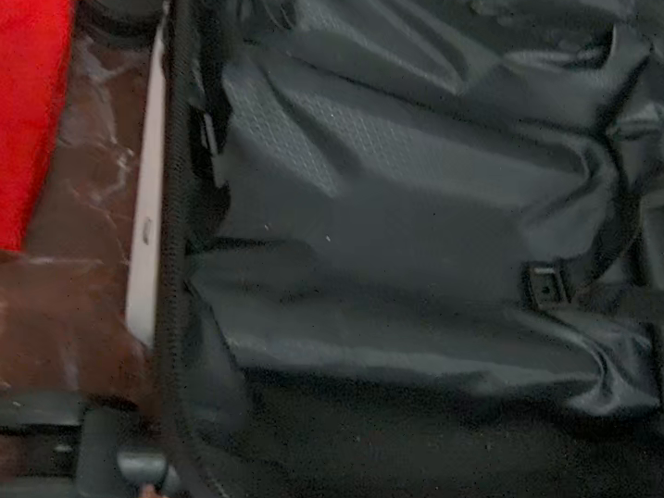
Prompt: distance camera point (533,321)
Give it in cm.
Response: 38.9 cm

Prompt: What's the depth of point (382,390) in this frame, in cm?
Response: 32.5 cm

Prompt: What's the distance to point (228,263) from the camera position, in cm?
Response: 29.7 cm

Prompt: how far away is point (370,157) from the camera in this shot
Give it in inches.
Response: 14.8 in

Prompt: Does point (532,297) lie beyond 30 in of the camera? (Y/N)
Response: N

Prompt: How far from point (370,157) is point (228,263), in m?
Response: 0.122 m

